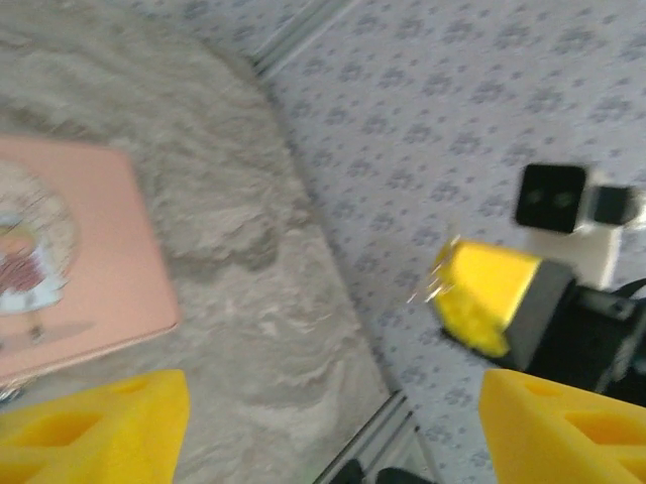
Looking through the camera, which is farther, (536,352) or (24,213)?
(24,213)

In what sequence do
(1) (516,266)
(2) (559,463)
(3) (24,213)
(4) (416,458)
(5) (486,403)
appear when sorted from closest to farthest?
(2) (559,463) → (5) (486,403) → (1) (516,266) → (3) (24,213) → (4) (416,458)

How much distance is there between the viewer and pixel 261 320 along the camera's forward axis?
0.546 metres

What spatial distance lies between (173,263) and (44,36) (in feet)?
0.977

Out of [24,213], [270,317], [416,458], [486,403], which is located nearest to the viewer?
[486,403]

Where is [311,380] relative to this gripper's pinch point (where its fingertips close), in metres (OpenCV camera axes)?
(-0.016, 0.168, 0.484)

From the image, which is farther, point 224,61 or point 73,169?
point 224,61

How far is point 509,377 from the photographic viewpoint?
8.3 centimetres

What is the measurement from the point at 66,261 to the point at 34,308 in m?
0.040

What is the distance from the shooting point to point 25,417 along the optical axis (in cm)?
6.9

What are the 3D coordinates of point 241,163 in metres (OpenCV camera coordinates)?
(-0.129, -0.128, 0.646)

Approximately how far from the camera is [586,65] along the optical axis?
1.859ft

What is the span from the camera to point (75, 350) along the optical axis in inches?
10.74

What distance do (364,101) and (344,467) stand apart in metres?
0.604

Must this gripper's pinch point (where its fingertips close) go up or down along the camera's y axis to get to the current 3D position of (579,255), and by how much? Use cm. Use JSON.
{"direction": "up", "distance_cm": 2.8}

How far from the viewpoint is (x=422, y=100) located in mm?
680

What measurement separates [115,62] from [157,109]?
7.6cm

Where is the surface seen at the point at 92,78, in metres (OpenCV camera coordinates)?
(-0.279, -0.200, 0.478)

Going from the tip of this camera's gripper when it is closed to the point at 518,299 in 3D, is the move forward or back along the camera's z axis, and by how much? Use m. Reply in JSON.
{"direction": "forward", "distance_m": 0.077}

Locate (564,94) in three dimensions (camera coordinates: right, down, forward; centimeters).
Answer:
(36.2, -21.9, 58.1)

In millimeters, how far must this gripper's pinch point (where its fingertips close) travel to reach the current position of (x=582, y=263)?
166

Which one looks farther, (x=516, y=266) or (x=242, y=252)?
(x=242, y=252)

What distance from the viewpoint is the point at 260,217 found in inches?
24.93

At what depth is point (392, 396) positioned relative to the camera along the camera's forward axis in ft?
2.391

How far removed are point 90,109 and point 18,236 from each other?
0.250 metres

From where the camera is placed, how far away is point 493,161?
0.633 meters

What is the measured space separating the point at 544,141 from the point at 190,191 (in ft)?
1.729
